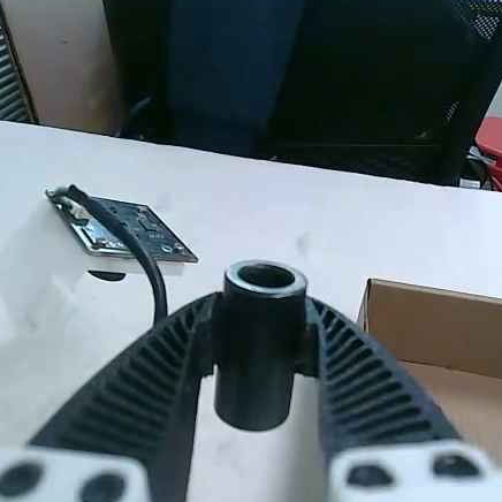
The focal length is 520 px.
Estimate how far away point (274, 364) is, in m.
0.13
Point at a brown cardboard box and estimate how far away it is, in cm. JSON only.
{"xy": [497, 327], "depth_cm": 26.1}
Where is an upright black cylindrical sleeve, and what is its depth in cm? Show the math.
Position in the image: (263, 355)
Edge pixels: (260, 260), (260, 431)
Span in pixels = 431 − 260 = 171 px
True span ≈ 4.4 cm
Depth = focal length × true span ÷ span in pixels = 520 × 4.4 ÷ 171 = 13.4 cm
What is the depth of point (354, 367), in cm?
10.3
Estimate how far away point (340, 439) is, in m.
0.08
